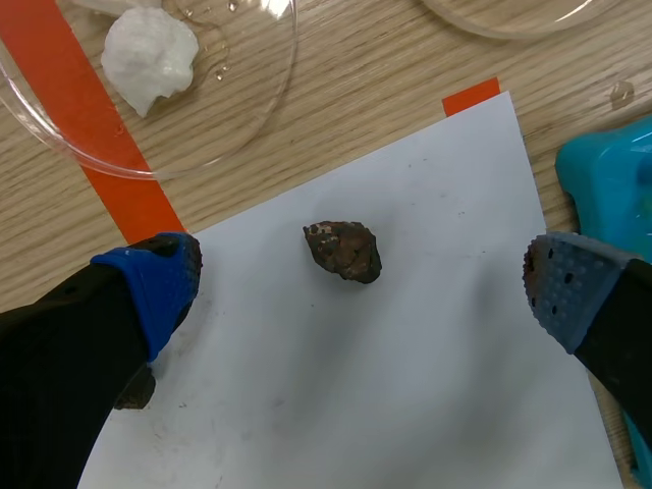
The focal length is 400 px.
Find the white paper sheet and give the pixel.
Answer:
[408,387]

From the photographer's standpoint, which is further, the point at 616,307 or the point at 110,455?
the point at 110,455

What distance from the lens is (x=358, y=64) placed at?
0.126 meters

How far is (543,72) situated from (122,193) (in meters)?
0.145

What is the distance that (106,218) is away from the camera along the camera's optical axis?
136 millimetres

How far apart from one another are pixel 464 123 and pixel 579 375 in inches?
4.51

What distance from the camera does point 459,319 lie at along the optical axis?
15.4 cm

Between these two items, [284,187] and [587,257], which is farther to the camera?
[284,187]

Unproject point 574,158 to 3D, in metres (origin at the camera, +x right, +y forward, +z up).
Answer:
(0.081, 0.132, 0.031)

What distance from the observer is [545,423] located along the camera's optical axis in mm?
170

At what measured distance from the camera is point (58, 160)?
0.426 ft

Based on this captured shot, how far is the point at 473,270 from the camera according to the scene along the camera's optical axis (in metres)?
0.148

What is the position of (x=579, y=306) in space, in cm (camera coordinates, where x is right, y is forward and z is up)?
(5.5, 8.7, -1.2)

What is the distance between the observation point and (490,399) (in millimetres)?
165

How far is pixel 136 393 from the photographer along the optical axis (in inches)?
5.55

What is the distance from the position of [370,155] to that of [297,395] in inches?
3.81

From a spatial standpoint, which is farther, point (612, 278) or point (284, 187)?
point (284, 187)
